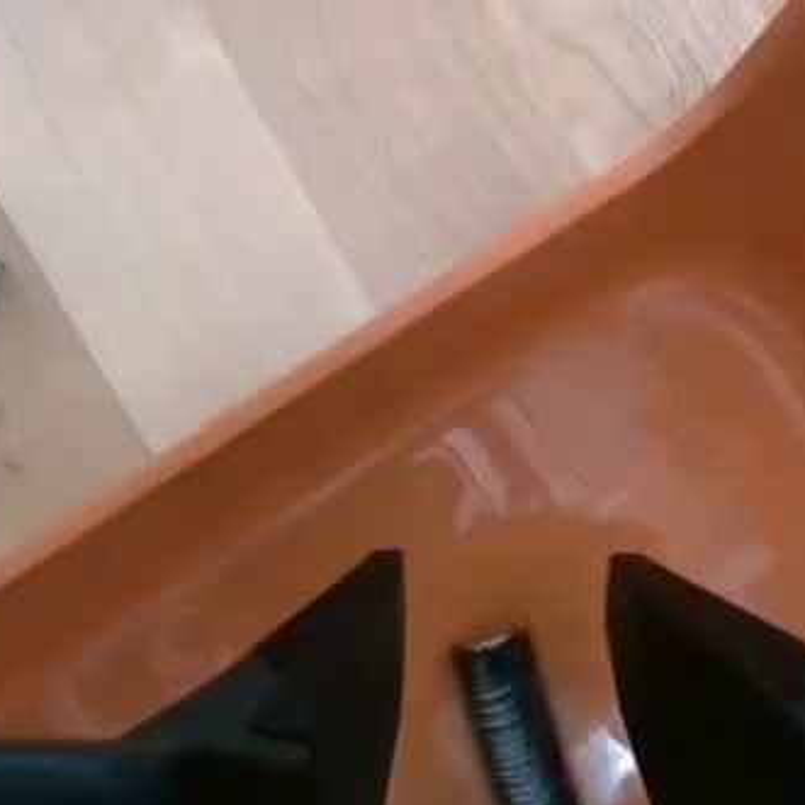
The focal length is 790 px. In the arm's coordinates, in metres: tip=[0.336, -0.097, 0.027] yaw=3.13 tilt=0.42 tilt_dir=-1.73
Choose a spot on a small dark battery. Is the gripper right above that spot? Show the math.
Small dark battery: at (507, 708)
Where the gripper would land: (492, 558)
Error right in the image ≈ 0.002 m
Error up in the image ≈ -0.023 m
Image right, in the arm's axes = (cos(yaw), sin(yaw)) = (cos(3.13), sin(3.13)) = (-1.000, 0.012)
Image up, in the arm's axes = (-sin(yaw), cos(yaw)) = (-0.012, -1.000)
Move = error right × image right + error up × image up = 0.002 × (-1.000, 0.012) + (-0.023) × (-0.012, -1.000) = (-0.002, 0.023) m
Goal = tip + move = (0.336, -0.097) + (-0.002, 0.023) = (0.334, -0.074) m
Distance to move = √((-0.002)² + 0.023²) = 0.023 m
Lined up (within 0.02 m)? 0.023 ≥ 0.02, so no
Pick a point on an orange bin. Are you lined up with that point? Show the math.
Orange bin: at (769, 375)
Where the gripper would land: (492, 558)
Error right in the image ≈ 0.049 m
Error up in the image ≈ 0.032 m
Image right, in the arm's axes = (cos(yaw), sin(yaw)) = (cos(3.13), sin(3.13)) = (-1.000, 0.012)
Image up, in the arm's axes = (-sin(yaw), cos(yaw)) = (-0.012, -1.000)
Move = error right × image right + error up × image up = 0.049 × (-1.000, 0.012) + 0.032 × (-0.012, -1.000) = (-0.049, -0.031) m
Goal = tip + move = (0.336, -0.097) + (-0.049, -0.031) = (0.287, -0.128) m
Distance to move = √((-0.049)² + (-0.031)²) = 0.058 m
Lined up (within 0.02 m)? 0.058 ≥ 0.02, so no
